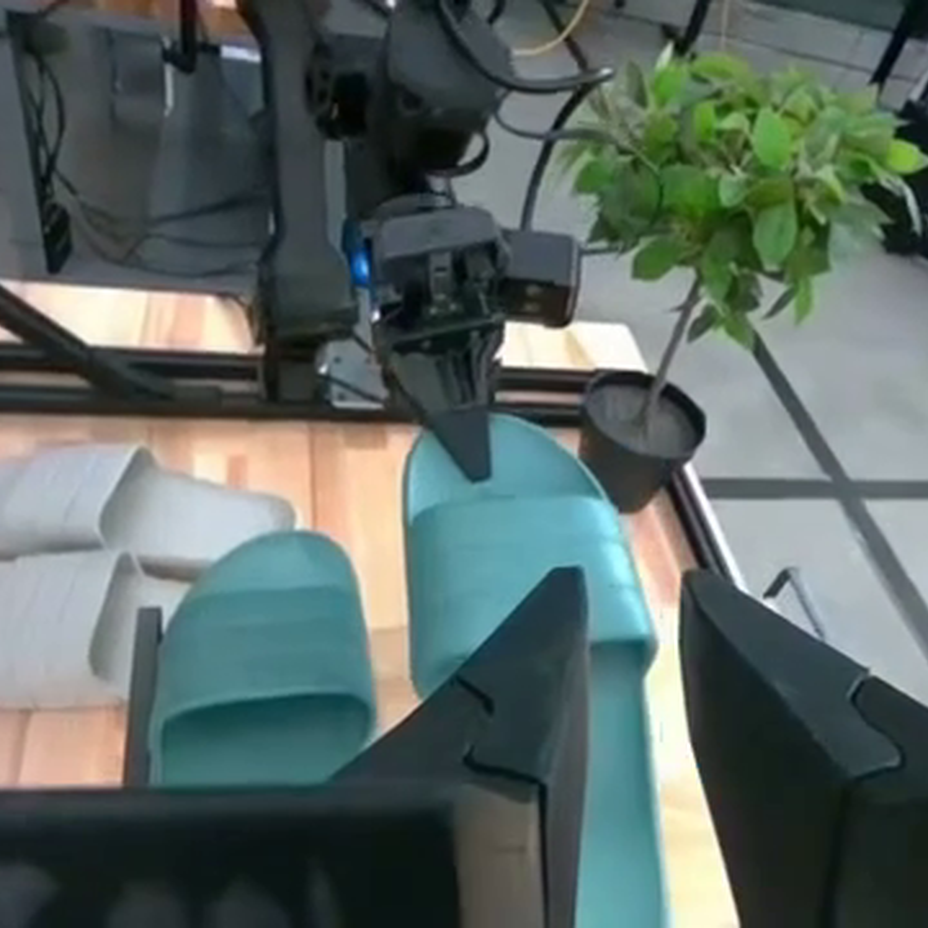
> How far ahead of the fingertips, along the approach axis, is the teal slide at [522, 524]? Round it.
25cm
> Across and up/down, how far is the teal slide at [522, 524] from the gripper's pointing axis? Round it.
left by 3cm; down by 11cm
